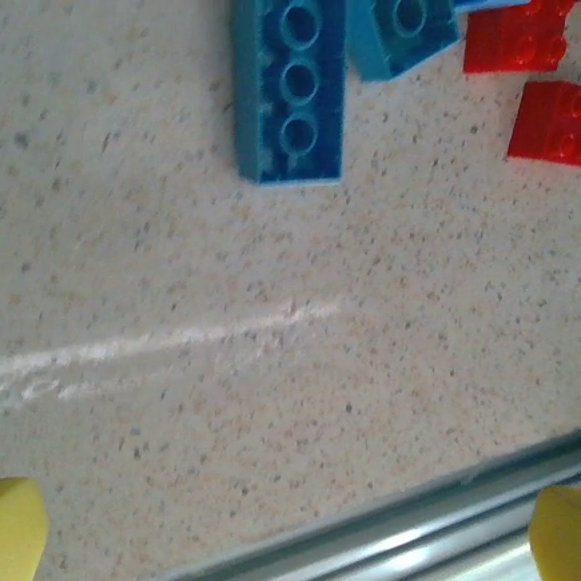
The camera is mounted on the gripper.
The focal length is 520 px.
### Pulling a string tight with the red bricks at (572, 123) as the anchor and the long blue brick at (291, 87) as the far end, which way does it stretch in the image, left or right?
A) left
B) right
A

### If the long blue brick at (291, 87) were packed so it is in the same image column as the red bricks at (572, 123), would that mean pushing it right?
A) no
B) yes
B

